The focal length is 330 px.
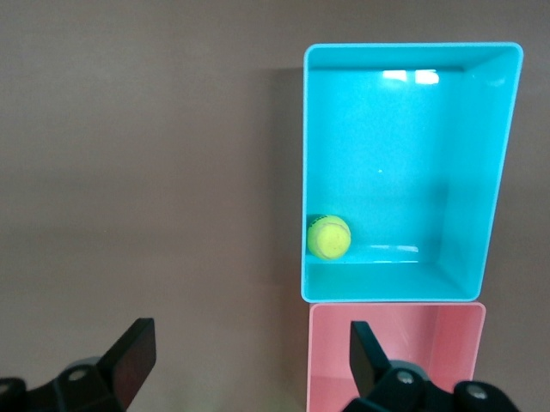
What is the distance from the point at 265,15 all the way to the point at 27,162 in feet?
1.371

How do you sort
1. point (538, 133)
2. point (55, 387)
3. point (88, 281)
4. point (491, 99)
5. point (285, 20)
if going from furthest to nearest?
point (88, 281) > point (538, 133) > point (285, 20) > point (491, 99) > point (55, 387)

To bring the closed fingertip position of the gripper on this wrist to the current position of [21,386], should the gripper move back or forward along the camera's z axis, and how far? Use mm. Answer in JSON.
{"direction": "back", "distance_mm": 55}

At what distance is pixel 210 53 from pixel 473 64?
1.168 feet

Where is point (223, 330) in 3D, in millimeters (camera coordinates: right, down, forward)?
(-95, 216, 582)

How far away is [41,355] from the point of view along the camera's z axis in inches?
23.58

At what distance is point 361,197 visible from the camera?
51.8 cm

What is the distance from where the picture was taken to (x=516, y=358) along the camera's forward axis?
1.942 ft

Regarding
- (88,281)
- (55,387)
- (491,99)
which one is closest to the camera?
(55,387)

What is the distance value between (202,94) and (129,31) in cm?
12.8

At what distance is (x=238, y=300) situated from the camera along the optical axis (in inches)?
22.30

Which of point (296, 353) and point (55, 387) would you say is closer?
point (55, 387)

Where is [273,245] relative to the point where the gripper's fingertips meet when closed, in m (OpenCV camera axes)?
(0.005, 0.003, 0.375)

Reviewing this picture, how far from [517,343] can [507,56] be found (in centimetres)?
49.1

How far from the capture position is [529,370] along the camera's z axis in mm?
598

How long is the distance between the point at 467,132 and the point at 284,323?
415mm

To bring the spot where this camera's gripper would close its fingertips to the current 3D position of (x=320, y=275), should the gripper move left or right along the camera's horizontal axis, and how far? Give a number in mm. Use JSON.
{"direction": "right", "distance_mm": 78}

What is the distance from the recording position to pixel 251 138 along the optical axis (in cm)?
49.3

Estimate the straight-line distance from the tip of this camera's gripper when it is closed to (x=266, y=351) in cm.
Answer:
47.4

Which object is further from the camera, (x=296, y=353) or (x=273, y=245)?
(x=296, y=353)

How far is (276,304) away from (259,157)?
0.251 metres

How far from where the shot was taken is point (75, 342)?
1.938 feet

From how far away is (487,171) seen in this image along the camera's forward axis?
42.4 centimetres

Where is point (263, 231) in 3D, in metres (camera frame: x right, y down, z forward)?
(-0.022, 0.038, 0.532)

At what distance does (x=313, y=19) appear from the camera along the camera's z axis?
44.9cm

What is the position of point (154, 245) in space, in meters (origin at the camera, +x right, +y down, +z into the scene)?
(-0.200, 0.061, 0.539)

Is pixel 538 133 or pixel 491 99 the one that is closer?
pixel 491 99
